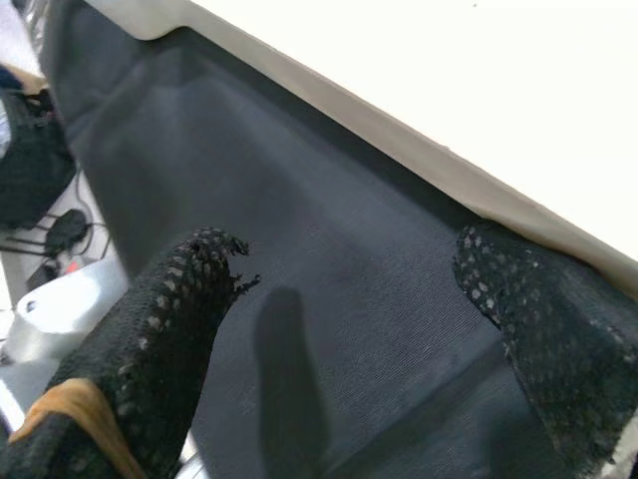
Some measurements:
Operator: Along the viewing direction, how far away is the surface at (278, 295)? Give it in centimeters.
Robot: From the viewpoint of this photo, the surface at (278, 295) is 14.1 cm away.
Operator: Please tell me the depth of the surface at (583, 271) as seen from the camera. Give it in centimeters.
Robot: The camera sees the surface at (583, 271) at a depth of 6.5 cm.
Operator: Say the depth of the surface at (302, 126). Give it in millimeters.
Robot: The distance from the camera to the surface at (302, 126) is 146 mm.
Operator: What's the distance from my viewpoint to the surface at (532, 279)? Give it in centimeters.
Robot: Measured from the camera, the surface at (532, 279) is 7.0 cm away.
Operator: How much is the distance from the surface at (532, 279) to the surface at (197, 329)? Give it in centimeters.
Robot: From the surface at (532, 279) to the surface at (197, 329) it is 5.9 cm.
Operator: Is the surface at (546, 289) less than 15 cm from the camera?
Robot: Yes
